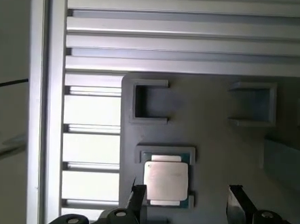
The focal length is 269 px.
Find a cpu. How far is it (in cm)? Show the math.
Location: (166, 182)
Edge pixels: (165, 155), (165, 206)
Apparent span = 206 - 155 = 51 px
Actual span ≈ 5.0 cm
Distance = focal length × actual span / apparent span = 269 × 5.0 / 51 = 26.4 cm
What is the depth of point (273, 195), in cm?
27.0
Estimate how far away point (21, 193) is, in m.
1.118
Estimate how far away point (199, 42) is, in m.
0.272
